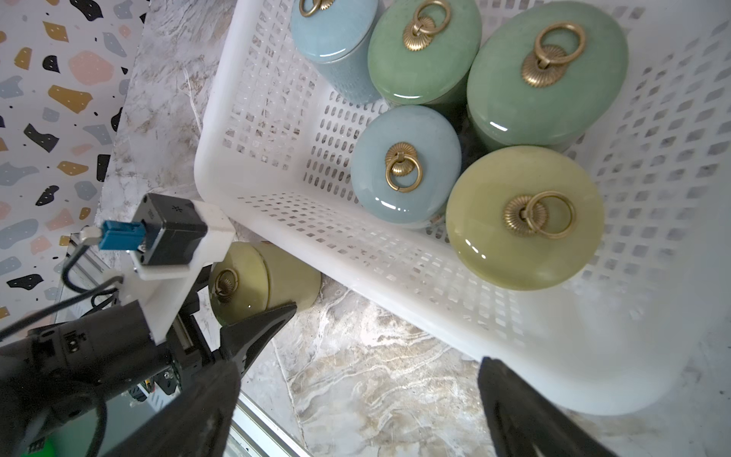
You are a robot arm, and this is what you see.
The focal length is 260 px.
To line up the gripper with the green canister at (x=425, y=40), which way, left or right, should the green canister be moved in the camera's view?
Left.
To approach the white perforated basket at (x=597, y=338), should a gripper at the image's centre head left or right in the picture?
Right.
